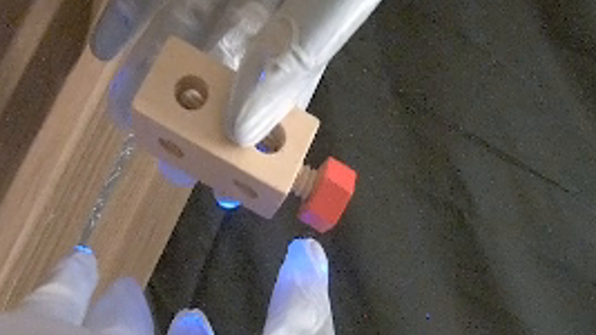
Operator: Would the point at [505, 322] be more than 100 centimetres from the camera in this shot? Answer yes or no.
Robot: No.
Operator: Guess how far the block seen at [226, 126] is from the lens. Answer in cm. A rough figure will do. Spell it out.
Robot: Seventeen centimetres.
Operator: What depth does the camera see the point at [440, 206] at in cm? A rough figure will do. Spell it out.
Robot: Sixty-eight centimetres.
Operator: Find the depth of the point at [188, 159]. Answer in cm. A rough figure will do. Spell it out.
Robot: Eighteen centimetres.
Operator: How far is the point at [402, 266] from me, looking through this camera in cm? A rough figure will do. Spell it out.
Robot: Sixty-five centimetres.
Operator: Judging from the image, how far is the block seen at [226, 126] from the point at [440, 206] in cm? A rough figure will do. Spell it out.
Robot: Fifty-five centimetres.
